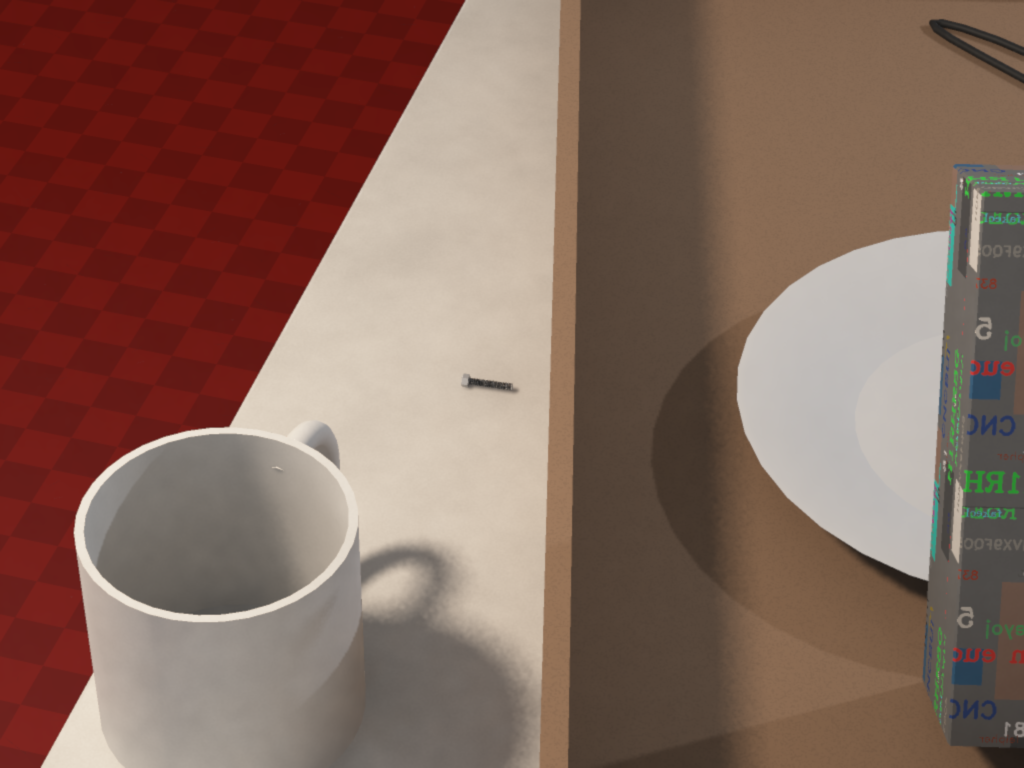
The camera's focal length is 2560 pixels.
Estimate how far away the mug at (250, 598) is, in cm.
81.6
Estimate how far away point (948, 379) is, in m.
0.844
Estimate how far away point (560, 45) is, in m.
1.060
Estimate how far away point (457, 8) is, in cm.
251.5
